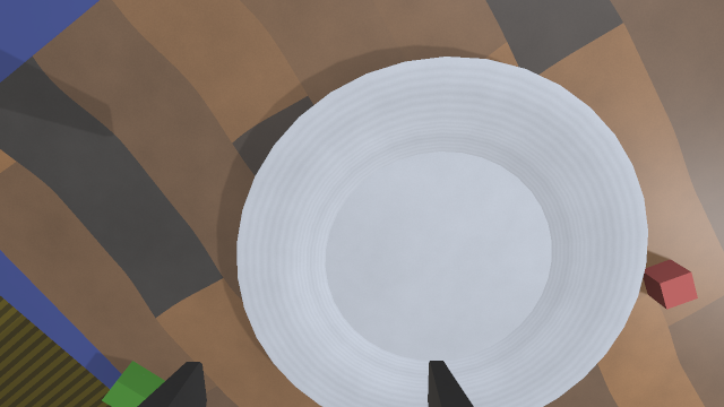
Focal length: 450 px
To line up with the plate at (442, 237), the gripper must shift right.
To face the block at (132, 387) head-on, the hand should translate 134 mm left and 103 mm down.
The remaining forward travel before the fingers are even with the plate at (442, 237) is 146 mm.
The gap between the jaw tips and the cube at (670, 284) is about 239 mm.
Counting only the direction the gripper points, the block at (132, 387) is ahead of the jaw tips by 130 mm.
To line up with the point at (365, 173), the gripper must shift right.
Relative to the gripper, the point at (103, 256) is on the left.
